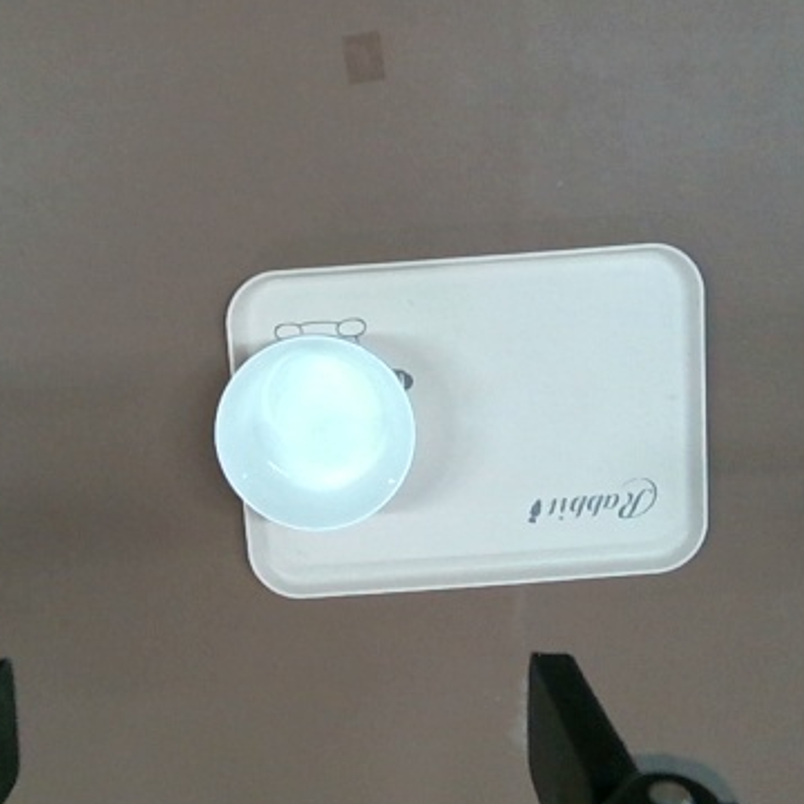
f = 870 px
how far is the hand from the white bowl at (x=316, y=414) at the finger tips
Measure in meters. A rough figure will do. 0.39 m.
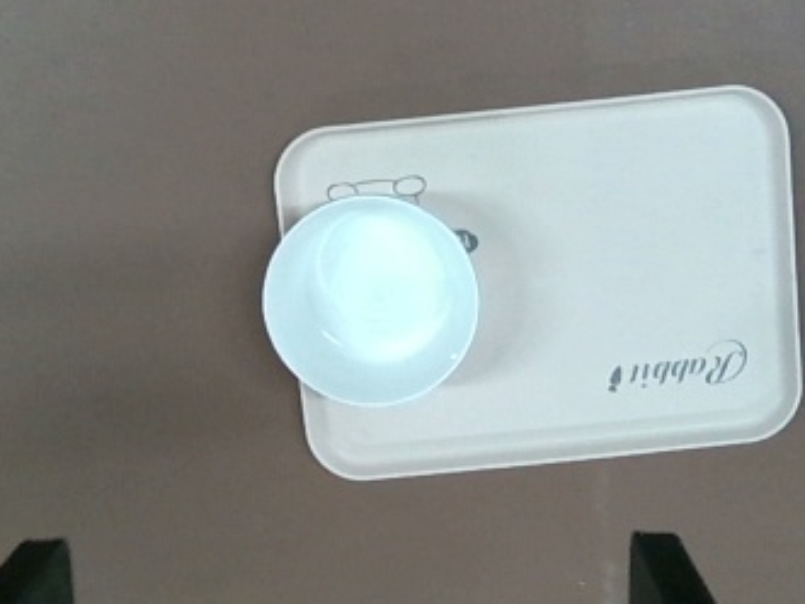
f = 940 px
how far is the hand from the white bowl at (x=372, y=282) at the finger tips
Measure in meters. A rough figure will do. 0.39 m.
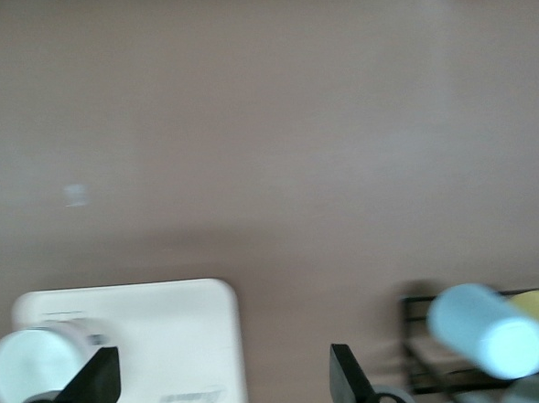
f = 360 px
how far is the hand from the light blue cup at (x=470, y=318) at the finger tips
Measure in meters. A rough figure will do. 0.30 m.
